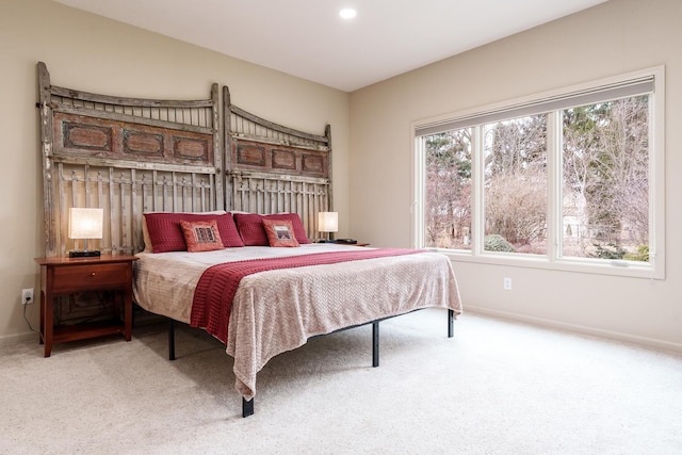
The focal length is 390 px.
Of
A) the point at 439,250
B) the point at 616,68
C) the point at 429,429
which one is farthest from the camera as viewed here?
the point at 439,250

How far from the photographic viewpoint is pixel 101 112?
3281 millimetres

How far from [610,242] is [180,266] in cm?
339

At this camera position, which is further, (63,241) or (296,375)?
(63,241)

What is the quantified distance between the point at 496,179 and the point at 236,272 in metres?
2.99

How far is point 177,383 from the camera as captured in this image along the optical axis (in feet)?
7.51

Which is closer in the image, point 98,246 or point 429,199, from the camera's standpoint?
point 98,246

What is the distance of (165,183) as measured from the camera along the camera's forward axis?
145 inches

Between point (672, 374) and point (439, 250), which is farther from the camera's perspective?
point (439, 250)

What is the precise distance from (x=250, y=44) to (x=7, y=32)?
190 centimetres

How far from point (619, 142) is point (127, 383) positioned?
4008 mm

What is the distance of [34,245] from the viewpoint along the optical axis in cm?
305

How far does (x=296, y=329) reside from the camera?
2070mm

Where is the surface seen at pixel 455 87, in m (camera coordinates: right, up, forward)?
(1.23, 1.50, 4.17)

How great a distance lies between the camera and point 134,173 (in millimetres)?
3486

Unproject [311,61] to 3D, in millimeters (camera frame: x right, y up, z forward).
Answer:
(-325, 1846, 4309)

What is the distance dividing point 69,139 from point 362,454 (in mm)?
3209

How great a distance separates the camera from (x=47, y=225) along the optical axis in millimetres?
3012

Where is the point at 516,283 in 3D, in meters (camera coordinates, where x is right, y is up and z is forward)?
(1.69, -0.54, 3.74)

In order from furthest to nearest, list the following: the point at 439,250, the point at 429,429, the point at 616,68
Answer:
the point at 439,250 → the point at 616,68 → the point at 429,429

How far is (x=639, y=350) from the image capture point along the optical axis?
2869 mm

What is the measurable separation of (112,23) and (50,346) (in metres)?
2.71

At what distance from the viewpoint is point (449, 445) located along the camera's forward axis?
165 cm
